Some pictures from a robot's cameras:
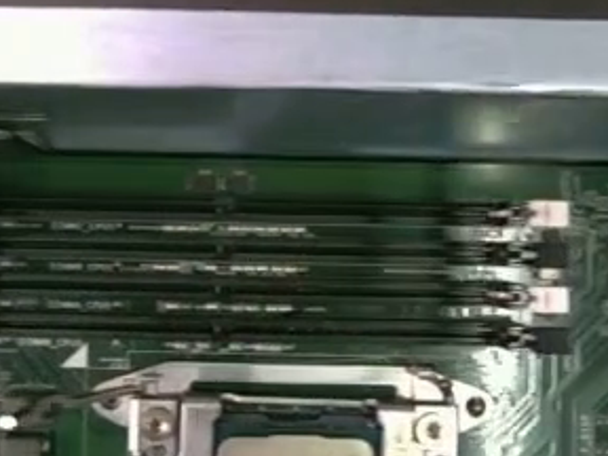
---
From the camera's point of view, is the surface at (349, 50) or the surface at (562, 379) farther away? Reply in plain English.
The surface at (562, 379).
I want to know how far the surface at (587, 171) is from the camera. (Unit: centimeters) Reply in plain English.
Around 23.1 centimeters.
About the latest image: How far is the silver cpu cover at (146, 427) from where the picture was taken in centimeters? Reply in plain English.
It's roughly 20.7 centimeters from the lens.
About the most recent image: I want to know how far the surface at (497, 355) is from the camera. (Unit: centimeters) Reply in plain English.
Close to 22.7 centimeters.
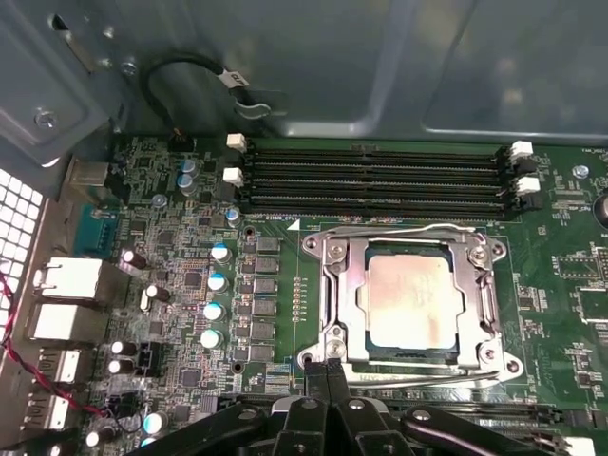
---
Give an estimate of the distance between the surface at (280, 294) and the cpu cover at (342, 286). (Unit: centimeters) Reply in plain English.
Approximately 3.0 centimeters.
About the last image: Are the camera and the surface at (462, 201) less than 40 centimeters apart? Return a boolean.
true
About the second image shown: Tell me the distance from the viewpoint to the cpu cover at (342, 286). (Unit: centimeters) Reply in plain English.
The camera is 17.9 centimeters from the cpu cover at (342, 286).
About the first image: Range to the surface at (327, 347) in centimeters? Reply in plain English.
21.9 centimeters from the camera.
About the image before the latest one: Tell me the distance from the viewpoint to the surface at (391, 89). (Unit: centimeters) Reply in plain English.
The camera is 7.2 centimeters from the surface at (391, 89).
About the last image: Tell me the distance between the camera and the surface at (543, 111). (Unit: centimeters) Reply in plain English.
About 18.7 centimeters.
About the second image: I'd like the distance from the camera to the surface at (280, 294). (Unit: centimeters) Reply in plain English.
Close to 18.4 centimeters.
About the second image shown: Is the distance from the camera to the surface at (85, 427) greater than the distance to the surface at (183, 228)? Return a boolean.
false
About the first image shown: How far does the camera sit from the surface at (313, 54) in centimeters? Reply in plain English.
Close to 7.1 centimeters.
